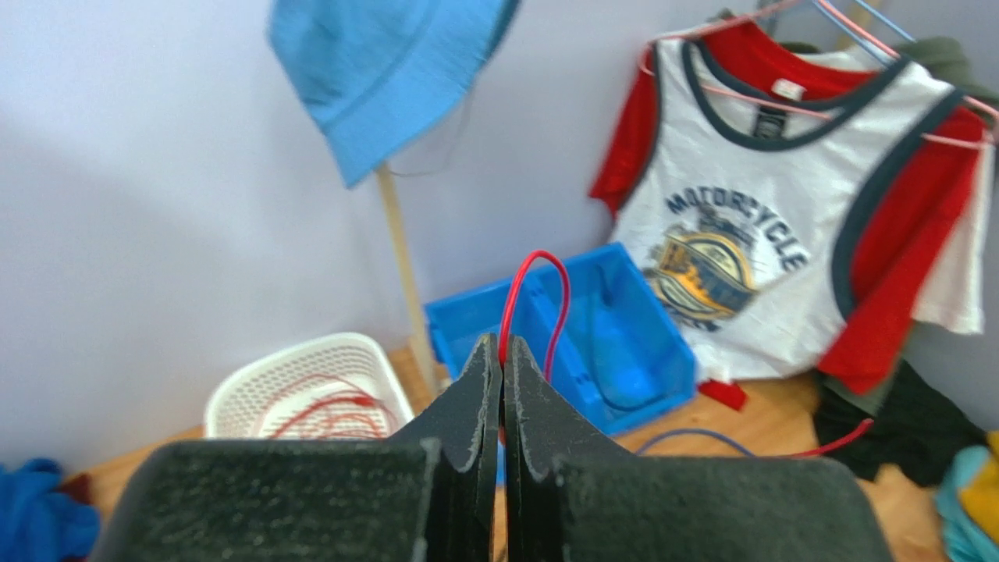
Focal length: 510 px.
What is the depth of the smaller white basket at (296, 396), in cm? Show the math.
Real span ≈ 25.4 cm
Edge pixels: (219, 385), (399, 385)
Apparent span = 399 - 219 = 180 px
Distance = focal length * real span / apparent span = 510 * 25.4 / 180 = 72.0 cm
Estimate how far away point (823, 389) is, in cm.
70.6
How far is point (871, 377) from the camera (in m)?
0.617
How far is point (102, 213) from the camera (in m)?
0.531
